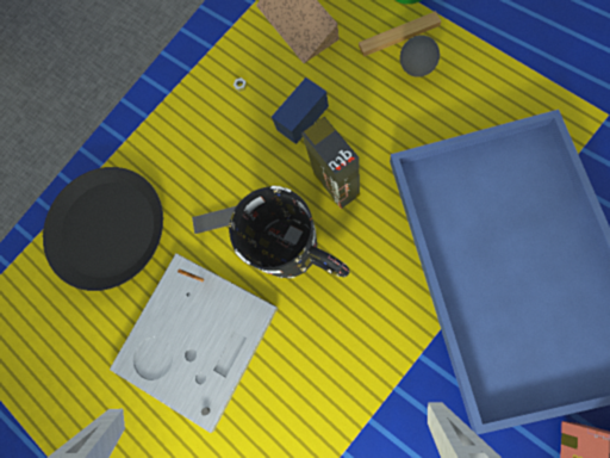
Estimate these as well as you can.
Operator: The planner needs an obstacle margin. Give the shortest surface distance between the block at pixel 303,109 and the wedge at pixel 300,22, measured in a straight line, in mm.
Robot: 40 millimetres.
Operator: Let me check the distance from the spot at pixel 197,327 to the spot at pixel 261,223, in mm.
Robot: 125 millimetres.
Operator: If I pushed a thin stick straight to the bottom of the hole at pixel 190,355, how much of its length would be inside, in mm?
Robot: 6 millimetres.
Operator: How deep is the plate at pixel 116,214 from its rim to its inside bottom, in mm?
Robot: 10 millimetres.
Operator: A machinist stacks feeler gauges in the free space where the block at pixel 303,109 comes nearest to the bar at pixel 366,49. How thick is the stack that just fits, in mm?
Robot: 74 millimetres.
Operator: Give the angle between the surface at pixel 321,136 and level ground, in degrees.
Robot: 0 degrees.
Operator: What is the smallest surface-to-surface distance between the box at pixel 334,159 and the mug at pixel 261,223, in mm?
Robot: 34 millimetres.
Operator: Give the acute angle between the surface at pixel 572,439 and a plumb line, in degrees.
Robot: 30 degrees.
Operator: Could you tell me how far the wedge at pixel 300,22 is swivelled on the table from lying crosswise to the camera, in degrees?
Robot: 56 degrees.
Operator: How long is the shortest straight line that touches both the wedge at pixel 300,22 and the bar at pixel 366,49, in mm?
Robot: 26 millimetres.
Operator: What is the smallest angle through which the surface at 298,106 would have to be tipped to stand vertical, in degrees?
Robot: 90 degrees.
